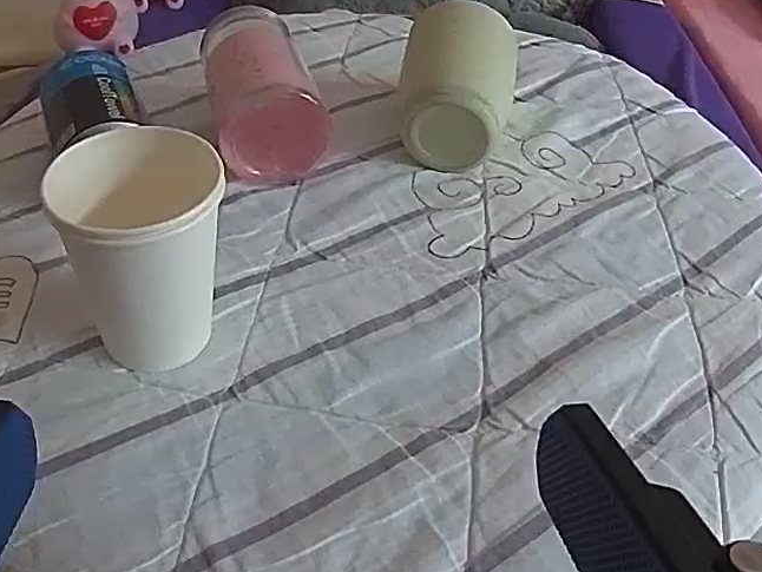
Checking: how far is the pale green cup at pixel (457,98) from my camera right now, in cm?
41.5 cm
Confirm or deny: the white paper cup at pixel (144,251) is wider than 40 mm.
Yes
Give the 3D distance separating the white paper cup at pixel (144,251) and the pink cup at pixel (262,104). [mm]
166 mm
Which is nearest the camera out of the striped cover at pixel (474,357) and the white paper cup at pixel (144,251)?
The white paper cup
